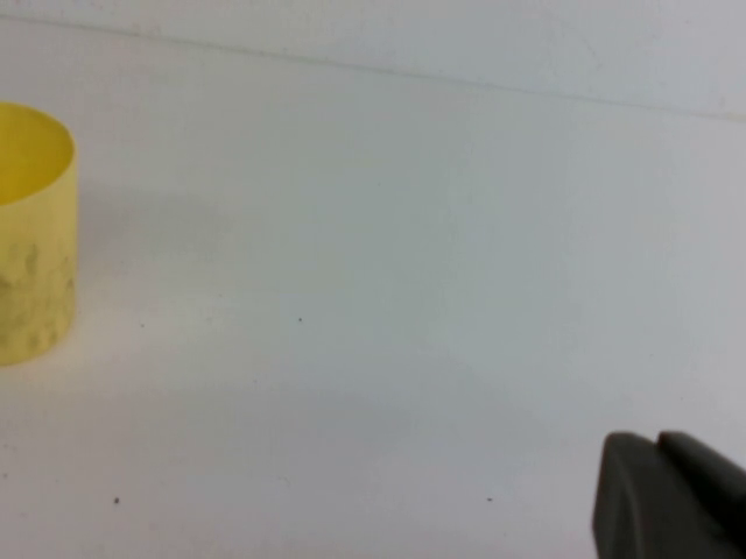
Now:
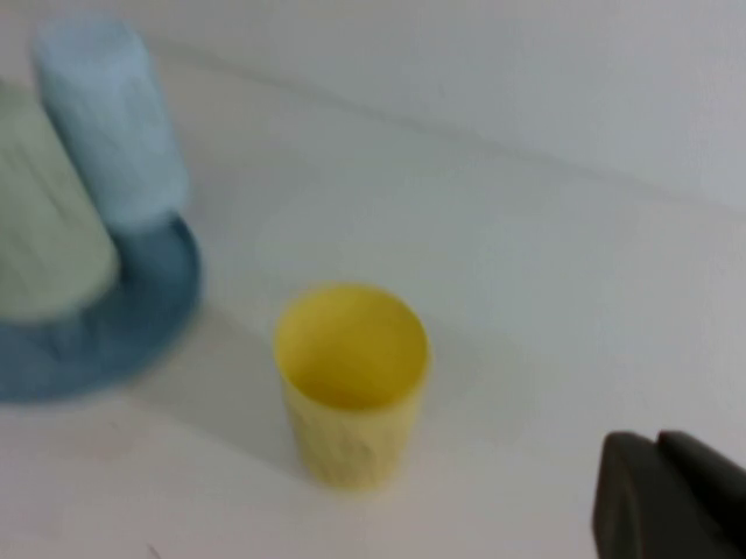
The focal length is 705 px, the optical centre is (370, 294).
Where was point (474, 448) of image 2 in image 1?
[207, 325]
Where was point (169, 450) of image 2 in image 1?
out of view
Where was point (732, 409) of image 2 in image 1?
[469, 242]
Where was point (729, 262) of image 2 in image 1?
[442, 124]
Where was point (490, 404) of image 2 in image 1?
[219, 279]
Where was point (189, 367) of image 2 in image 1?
out of view
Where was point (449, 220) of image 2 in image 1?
[144, 113]
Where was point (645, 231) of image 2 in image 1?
[358, 106]
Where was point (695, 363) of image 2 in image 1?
[427, 210]
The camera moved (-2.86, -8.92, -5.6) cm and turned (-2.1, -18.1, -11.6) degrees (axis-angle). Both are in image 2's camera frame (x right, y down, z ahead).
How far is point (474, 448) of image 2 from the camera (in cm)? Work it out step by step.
Match in image 1: (207, 325)
Lens distortion: small
Without the rotation = (207, 325) rotated by (2.1, 18.1, 11.6) degrees = (431, 288)
Disparity in y = 288 - 448 = -160 px
Pixels from centre = 288 - 294 = -6 px
Depth = (focal length · move down - pixels from centre · move ahead) / disparity = (705 · (-8.92) - (-6) · (-5.6)) / (-160) = (-6288.6 - 33.6) / (-160) = -6322.2 / (-160) = 39.5 cm
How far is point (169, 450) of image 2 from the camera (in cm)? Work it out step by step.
Match in image 1: out of view, so can't triangulate
Depth by eye ≈ 38.1 cm
